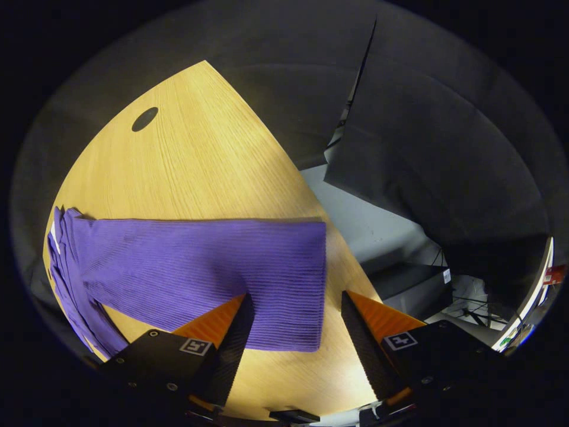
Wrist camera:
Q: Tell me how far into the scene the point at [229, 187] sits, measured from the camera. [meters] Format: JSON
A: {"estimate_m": 0.167}
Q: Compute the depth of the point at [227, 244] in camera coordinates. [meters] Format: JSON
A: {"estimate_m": 0.153}
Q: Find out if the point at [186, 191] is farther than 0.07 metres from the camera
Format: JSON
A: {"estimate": true}
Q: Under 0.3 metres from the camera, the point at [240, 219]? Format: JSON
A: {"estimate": true}
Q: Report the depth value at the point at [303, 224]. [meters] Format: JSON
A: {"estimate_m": 0.150}
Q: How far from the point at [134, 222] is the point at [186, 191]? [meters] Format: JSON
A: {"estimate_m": 0.084}
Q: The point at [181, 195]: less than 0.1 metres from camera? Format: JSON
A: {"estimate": false}
